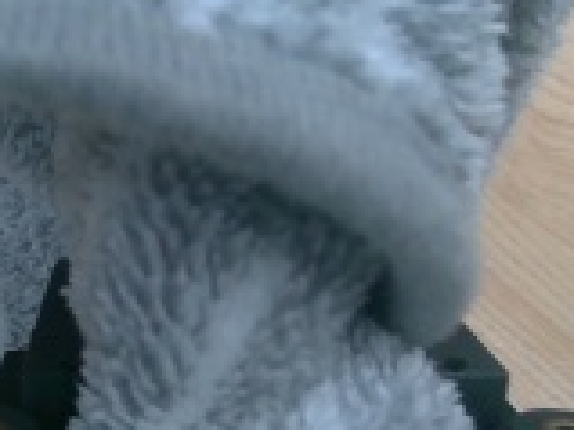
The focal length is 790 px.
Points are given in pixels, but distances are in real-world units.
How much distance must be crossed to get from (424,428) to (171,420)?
0.073 feet

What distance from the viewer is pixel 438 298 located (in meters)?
0.074

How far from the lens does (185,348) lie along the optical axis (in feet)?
0.219

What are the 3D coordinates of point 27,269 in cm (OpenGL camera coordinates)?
(-3.9, -0.8, -11.2)

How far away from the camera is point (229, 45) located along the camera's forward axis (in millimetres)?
66

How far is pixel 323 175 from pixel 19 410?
3.9cm

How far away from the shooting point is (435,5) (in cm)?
7.1

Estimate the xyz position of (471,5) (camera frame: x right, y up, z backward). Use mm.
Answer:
(15, 18, -72)

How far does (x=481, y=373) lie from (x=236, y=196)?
32 mm

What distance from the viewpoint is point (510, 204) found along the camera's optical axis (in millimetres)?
257

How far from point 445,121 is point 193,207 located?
0.074ft

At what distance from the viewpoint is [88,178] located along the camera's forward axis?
71 millimetres

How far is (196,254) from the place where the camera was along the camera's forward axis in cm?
6.7

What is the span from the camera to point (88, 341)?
0.073 meters

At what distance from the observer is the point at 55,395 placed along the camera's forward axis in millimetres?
75

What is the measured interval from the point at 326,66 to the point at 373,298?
0.021 metres

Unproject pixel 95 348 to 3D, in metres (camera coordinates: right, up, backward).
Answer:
(-0.018, -0.012, -0.071)
